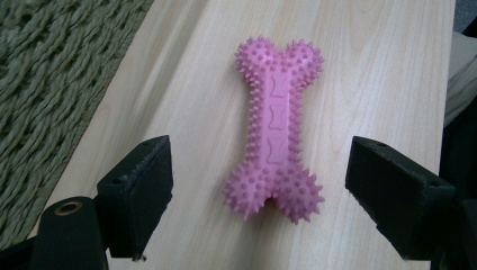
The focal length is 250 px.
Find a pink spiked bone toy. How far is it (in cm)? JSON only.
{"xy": [270, 176], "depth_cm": 13.7}
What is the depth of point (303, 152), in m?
0.17
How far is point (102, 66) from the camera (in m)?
0.17
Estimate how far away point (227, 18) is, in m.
0.20
